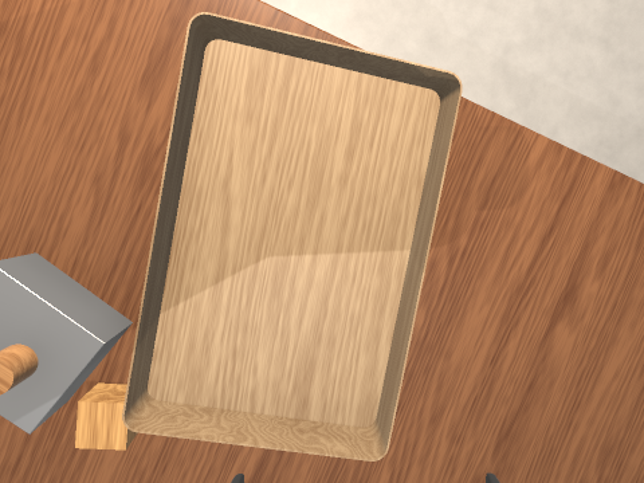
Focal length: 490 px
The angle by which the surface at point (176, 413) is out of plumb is 0 deg.
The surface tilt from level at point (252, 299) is 0 deg.
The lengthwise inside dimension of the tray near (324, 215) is 31cm.
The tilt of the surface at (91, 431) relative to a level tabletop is 0 deg.
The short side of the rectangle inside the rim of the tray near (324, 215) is 21cm.
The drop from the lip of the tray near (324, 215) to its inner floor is 6cm.
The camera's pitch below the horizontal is 84 deg.
